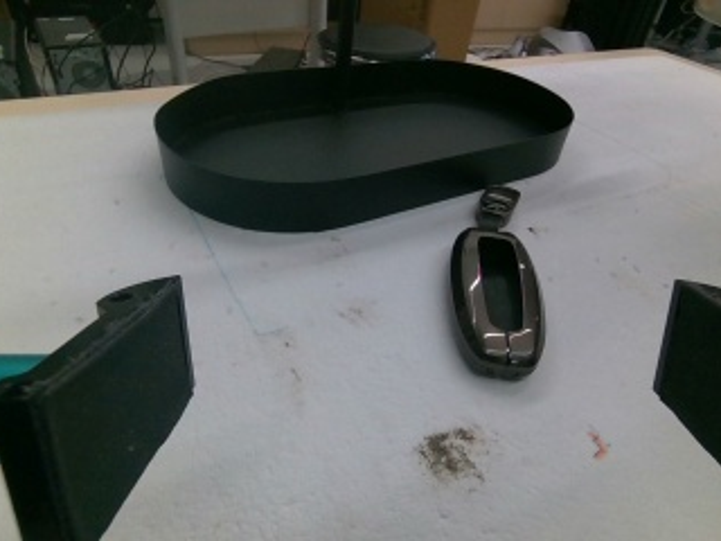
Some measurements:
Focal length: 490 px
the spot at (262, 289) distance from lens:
22.6 cm
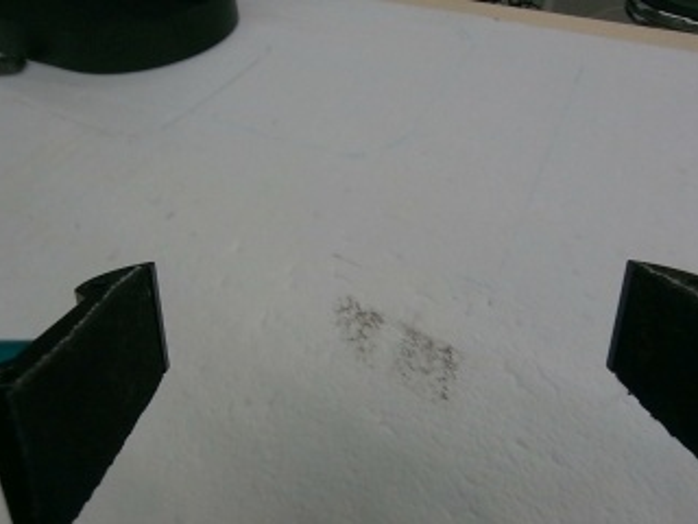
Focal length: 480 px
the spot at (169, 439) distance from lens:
15.2 cm
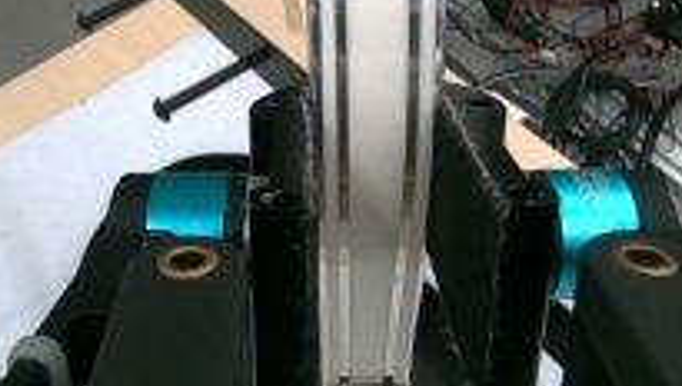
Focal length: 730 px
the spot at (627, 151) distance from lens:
115.2 cm
